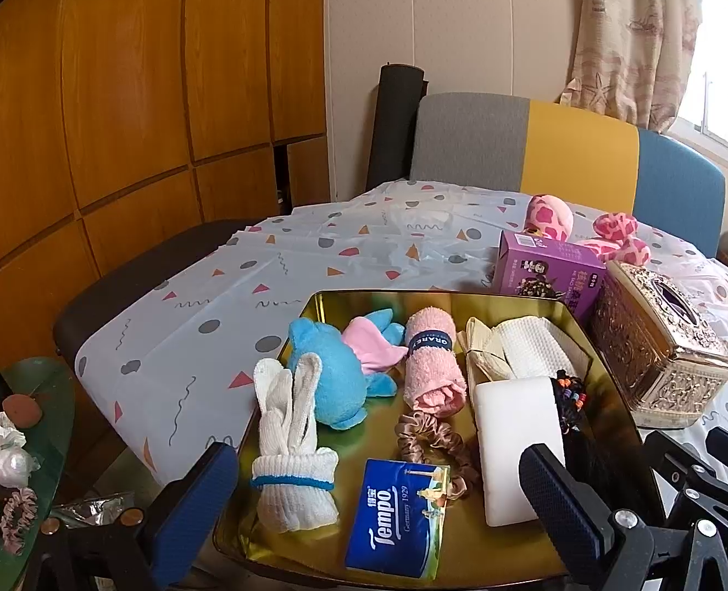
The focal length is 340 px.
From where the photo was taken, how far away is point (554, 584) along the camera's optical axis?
0.427ft

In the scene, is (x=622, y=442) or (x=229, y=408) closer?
(x=622, y=442)

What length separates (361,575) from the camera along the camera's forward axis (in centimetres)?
14.8

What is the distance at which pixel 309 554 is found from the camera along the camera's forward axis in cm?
16.9

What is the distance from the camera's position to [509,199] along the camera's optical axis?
2.574 ft

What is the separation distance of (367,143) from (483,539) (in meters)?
1.51

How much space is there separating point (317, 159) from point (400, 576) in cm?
152.3

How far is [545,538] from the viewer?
0.525 feet

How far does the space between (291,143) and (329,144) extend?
0.905 feet

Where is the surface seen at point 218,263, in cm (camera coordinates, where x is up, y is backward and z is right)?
(6.5, -59.0, -27.0)

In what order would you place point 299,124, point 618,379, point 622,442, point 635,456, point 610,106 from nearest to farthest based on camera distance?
point 635,456 < point 622,442 < point 618,379 < point 610,106 < point 299,124

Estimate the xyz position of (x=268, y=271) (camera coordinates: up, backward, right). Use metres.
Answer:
(0.041, -0.534, -0.154)

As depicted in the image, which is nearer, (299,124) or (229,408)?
(229,408)

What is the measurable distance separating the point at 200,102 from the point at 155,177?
27.4 cm

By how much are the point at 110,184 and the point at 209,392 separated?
700 millimetres

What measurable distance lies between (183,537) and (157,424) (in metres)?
0.27

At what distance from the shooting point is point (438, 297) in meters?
0.35

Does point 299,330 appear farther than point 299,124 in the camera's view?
No

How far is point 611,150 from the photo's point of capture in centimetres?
76.6

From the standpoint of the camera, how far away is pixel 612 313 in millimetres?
283

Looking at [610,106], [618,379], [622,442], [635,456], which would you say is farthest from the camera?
[610,106]

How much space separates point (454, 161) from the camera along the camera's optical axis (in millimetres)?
1028

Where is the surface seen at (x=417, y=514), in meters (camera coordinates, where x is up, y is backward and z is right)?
(-0.124, -0.161, 0.030)
